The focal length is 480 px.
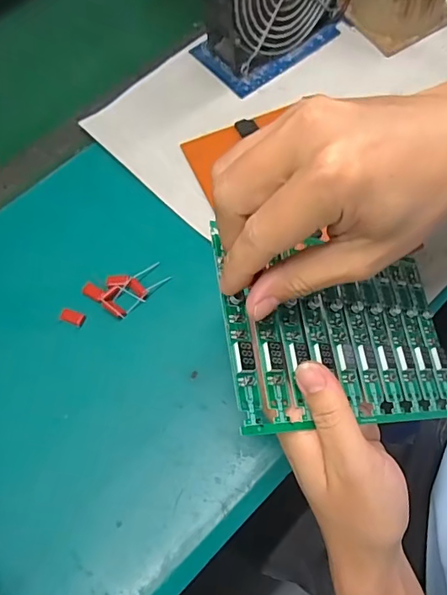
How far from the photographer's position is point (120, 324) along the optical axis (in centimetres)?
35.3

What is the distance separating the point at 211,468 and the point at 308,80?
0.34 m

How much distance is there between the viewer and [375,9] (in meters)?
0.44

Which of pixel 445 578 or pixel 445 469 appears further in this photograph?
pixel 445 469

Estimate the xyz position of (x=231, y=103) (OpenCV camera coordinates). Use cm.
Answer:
(1.1, -16.3, 44.3)

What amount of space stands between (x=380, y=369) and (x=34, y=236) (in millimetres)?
276

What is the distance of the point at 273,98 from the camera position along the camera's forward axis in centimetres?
44.0

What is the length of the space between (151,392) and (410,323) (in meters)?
0.18

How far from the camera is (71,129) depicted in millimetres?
439

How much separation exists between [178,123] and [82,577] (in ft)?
1.16

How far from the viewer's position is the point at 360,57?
45.6cm

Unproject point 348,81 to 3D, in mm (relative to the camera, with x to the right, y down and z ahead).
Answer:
(113, -186, 441)

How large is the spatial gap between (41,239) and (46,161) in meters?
0.08

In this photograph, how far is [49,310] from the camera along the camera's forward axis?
36.5cm

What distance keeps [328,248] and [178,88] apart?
289mm

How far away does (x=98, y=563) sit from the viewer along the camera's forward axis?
281 mm

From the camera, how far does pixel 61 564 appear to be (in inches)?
11.17

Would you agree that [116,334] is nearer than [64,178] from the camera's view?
Yes

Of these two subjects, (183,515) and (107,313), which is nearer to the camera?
(183,515)

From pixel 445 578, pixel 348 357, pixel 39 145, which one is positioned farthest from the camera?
pixel 39 145

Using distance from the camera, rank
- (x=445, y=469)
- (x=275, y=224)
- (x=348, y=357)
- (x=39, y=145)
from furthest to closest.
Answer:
(x=39, y=145), (x=445, y=469), (x=348, y=357), (x=275, y=224)

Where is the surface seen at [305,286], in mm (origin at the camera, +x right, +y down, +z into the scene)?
(42, -4, 233)

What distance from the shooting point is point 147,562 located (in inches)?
10.94
